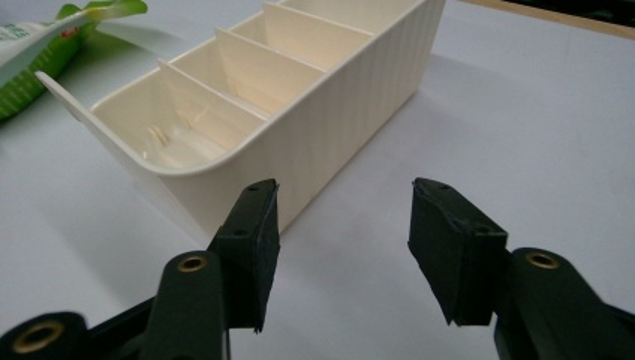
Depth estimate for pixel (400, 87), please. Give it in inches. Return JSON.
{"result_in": 9.6}
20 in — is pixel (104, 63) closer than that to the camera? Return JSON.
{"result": true}
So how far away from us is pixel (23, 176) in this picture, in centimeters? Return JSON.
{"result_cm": 24.4}
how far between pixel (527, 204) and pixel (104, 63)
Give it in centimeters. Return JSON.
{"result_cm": 40.3}
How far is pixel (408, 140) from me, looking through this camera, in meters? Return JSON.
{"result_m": 0.251}
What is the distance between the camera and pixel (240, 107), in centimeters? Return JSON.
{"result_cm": 19.7}
